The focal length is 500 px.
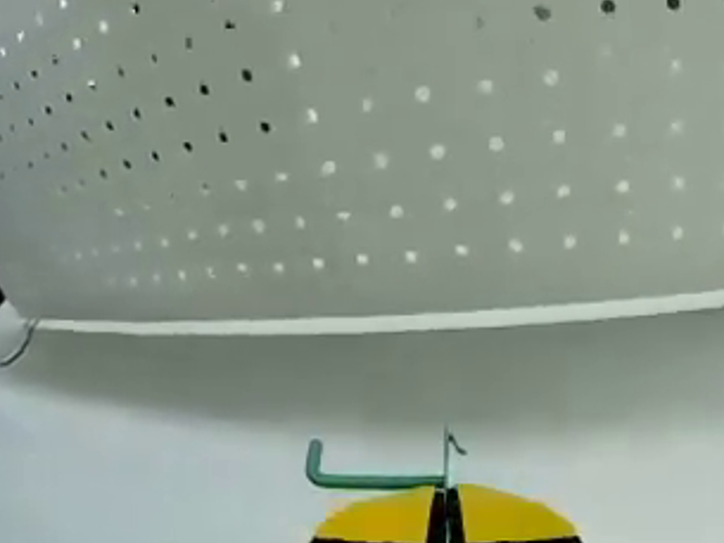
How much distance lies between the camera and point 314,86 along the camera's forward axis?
8.12 inches

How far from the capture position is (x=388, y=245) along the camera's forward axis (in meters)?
0.249

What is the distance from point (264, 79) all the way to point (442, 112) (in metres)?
0.081

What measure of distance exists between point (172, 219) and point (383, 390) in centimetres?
15.6

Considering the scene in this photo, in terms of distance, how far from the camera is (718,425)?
0.533ft

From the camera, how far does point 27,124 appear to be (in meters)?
0.273

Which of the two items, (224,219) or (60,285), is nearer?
(224,219)

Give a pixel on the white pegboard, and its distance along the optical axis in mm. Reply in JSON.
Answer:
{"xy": [464, 24], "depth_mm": 172}

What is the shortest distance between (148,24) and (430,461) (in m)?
0.241

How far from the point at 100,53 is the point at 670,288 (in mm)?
321

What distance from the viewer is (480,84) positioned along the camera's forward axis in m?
0.185

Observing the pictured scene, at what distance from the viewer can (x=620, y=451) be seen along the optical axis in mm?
175

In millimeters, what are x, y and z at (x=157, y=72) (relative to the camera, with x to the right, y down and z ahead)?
(-105, -97, 223)

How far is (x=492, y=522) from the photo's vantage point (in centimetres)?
8.7

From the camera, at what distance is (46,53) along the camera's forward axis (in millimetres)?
234

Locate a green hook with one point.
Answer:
[380,482]

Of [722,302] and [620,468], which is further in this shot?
[722,302]

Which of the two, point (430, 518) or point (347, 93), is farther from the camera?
point (347, 93)

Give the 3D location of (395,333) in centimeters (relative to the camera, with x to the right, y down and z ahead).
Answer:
(1.8, 3.5, 28.1)
